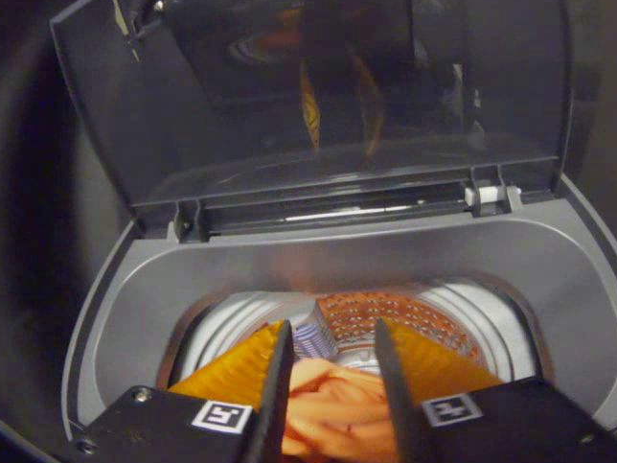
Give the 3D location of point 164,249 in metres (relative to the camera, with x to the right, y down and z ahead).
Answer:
(-0.113, 0.019, 0.228)

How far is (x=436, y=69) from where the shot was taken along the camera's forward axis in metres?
0.14

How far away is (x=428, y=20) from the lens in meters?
0.12

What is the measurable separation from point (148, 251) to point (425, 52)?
251mm

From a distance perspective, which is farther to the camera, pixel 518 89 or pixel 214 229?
pixel 214 229

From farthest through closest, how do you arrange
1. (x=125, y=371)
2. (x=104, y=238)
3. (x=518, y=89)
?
(x=104, y=238), (x=125, y=371), (x=518, y=89)

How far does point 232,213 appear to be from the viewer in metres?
0.23

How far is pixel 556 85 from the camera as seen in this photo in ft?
0.43

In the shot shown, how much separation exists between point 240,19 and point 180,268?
0.669 ft

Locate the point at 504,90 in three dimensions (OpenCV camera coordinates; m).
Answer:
(0.117, -0.095, 0.144)

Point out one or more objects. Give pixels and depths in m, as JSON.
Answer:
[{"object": "drum", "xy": [483, 330], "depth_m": 0.193}, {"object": "raised lid", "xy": [148, 119], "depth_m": 0.183}]

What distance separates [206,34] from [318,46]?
0.07m

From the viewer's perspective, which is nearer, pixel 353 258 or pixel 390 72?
pixel 390 72

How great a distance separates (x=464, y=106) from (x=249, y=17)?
0.456 feet

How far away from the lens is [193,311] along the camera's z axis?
0.838 ft

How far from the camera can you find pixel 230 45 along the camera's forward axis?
0.14 meters

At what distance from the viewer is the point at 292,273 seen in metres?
0.23

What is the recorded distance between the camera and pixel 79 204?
0.30m
